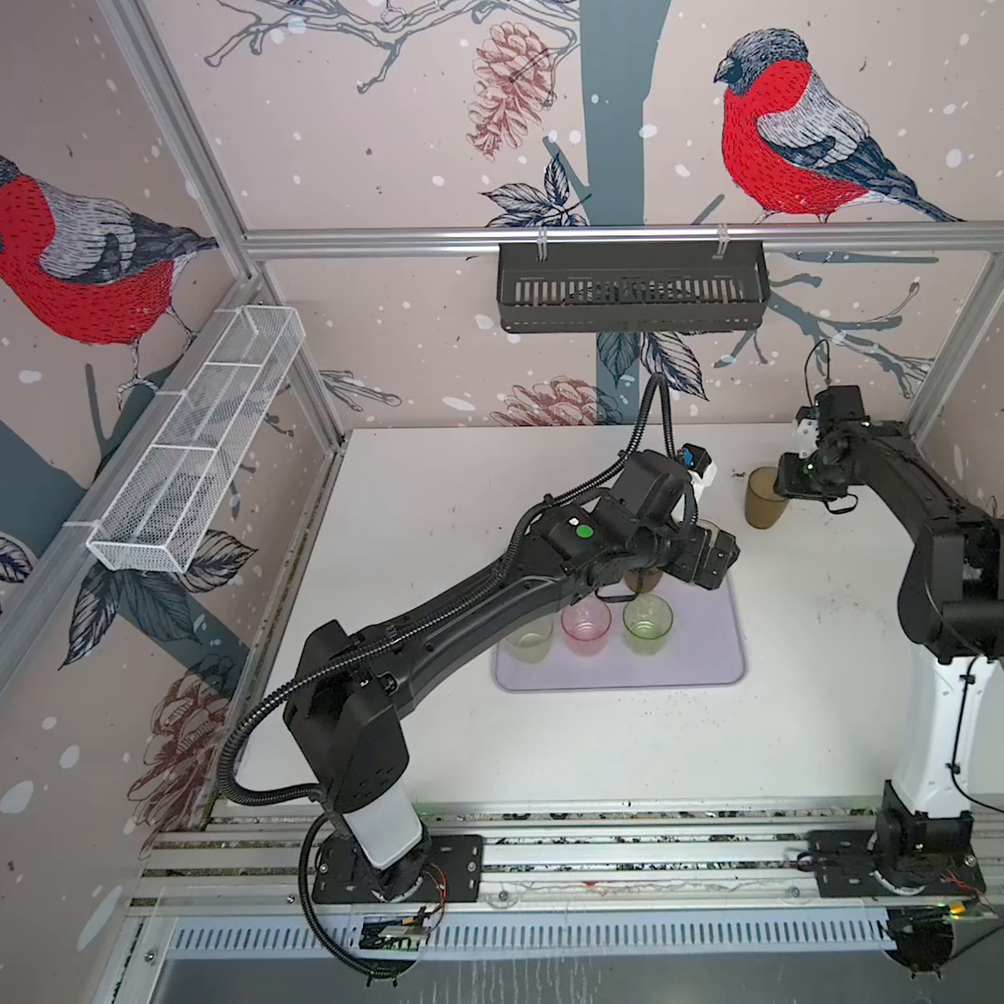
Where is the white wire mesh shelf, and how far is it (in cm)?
(164, 504), 72.4 cm
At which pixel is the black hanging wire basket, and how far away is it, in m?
(720, 286), 0.952 m
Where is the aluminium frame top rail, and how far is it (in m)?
(261, 241), 0.935 m
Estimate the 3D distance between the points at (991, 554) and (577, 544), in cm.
41.4
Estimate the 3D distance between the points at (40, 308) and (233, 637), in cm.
52.8
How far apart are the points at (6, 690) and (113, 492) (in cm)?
21.6
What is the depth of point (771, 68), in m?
0.801
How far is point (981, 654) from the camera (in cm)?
59.3
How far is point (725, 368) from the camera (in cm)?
116.9
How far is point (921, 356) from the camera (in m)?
1.142
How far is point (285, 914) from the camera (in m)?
0.720
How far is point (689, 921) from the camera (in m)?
0.714
